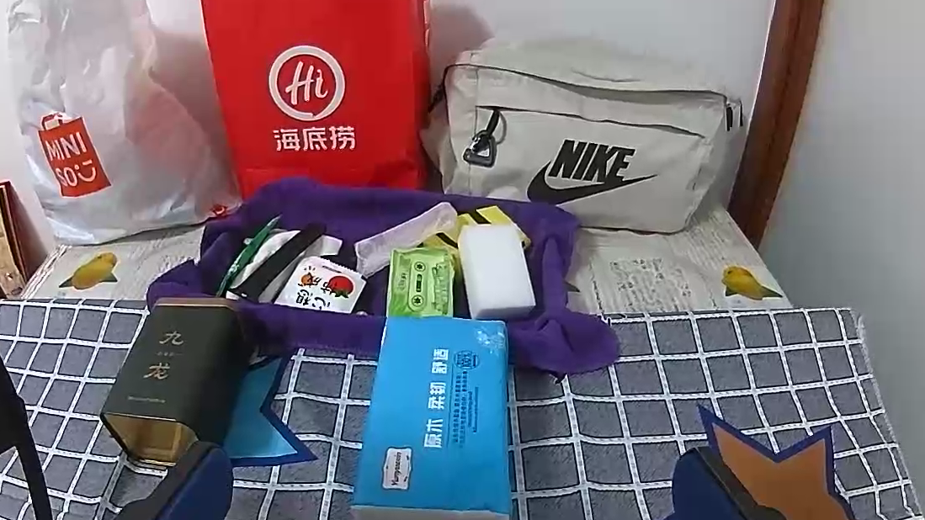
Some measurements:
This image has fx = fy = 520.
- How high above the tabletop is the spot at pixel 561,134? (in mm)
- roughly 106 millimeters
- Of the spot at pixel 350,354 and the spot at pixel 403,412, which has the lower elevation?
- the spot at pixel 350,354
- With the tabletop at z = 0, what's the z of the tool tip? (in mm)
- roughly 195 millimeters
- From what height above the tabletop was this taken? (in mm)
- roughly 307 millimeters
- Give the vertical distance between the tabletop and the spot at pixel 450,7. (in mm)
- roughly 211 millimeters
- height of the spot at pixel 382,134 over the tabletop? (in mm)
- roughly 96 millimeters
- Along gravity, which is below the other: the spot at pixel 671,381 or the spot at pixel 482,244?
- the spot at pixel 671,381
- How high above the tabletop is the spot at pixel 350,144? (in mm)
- roughly 84 millimeters
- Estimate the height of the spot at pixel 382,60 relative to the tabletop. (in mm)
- roughly 178 millimeters
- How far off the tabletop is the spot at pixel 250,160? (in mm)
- roughly 64 millimeters
